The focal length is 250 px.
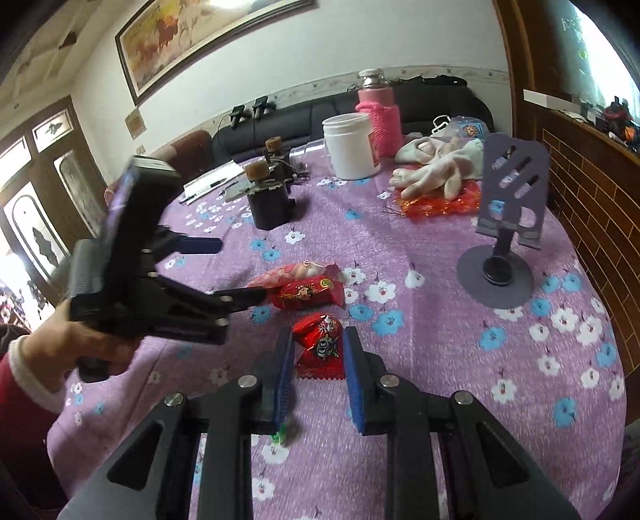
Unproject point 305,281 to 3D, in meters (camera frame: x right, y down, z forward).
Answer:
(-0.012, 0.011, 0.222)

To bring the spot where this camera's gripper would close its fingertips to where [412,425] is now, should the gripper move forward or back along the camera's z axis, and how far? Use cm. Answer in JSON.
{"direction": "back", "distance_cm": 7.7}

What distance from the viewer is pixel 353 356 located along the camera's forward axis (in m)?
0.090

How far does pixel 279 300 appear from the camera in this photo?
0.219m

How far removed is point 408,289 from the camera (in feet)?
0.623

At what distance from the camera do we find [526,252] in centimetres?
18.7

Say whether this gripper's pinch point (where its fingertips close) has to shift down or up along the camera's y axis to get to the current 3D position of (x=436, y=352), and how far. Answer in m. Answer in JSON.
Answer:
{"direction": "down", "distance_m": 0.023}

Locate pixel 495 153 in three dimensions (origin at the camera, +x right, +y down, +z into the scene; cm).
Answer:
(13.3, -8.7, 13.4)

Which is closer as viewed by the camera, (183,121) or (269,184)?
(269,184)

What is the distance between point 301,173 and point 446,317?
39.1 centimetres

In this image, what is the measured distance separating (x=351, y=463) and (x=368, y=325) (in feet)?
0.354

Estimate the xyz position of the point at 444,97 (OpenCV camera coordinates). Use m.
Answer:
(0.700, -0.955, 0.985)

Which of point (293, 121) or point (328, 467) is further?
point (293, 121)

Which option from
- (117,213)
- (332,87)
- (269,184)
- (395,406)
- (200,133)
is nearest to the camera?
(395,406)

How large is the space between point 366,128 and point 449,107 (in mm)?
1143

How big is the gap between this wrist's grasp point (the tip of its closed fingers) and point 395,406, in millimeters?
71

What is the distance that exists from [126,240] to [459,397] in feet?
0.559

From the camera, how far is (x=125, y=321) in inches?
4.68

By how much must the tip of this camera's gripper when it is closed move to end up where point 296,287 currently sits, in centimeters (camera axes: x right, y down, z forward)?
(-2.1, -2.0, 9.0)

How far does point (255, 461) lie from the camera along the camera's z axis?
0.415 ft

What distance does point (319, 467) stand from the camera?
11.8cm

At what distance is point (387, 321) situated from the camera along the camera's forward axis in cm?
18.8

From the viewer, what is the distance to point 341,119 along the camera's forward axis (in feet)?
1.151

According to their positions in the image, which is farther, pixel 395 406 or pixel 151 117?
pixel 151 117

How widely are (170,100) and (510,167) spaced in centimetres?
245.5

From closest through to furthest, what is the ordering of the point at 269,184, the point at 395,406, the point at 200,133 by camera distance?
the point at 395,406
the point at 269,184
the point at 200,133

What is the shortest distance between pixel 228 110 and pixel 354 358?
203.8cm
